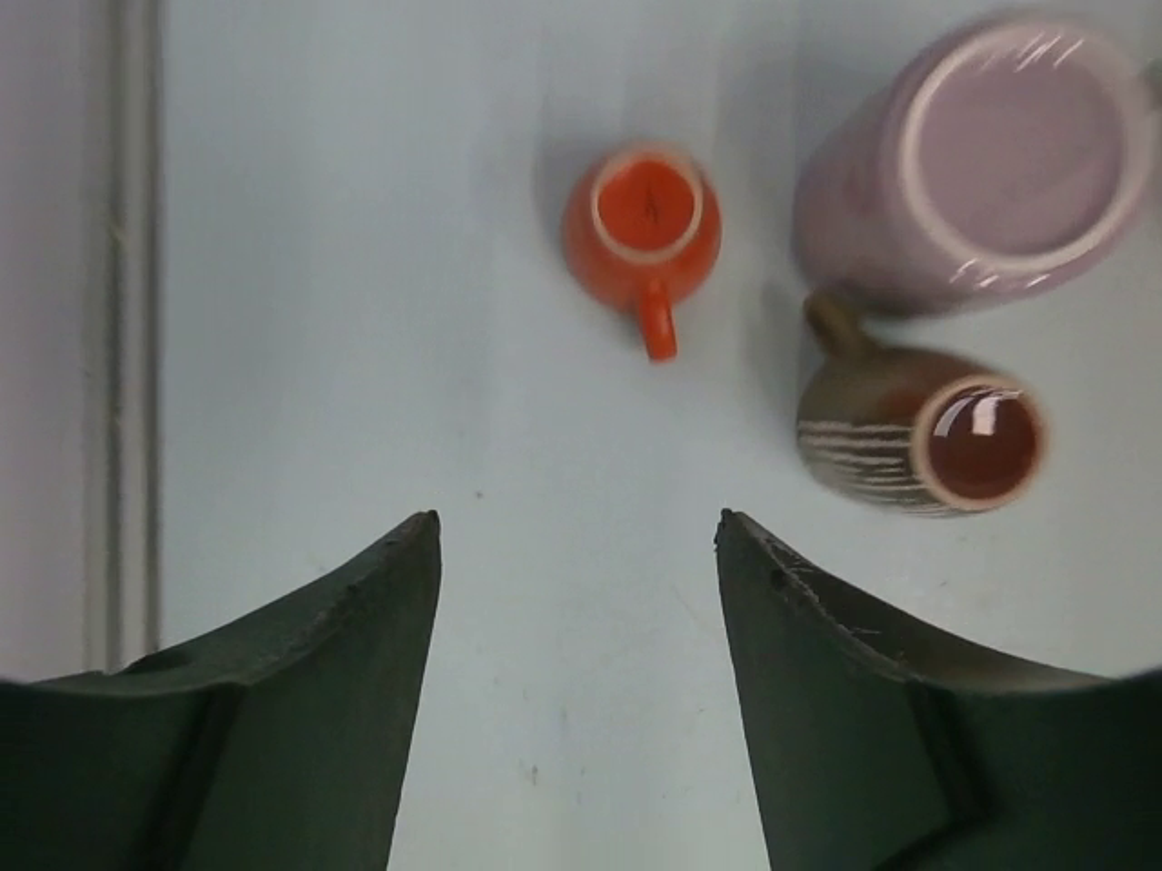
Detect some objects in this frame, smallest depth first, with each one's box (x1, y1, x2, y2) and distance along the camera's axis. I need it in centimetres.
1. purple cup: [793, 13, 1158, 316]; 20.6 cm
2. brown striped mug: [797, 292, 1048, 517]; 21.2 cm
3. red cup: [563, 143, 721, 363]; 24.5 cm

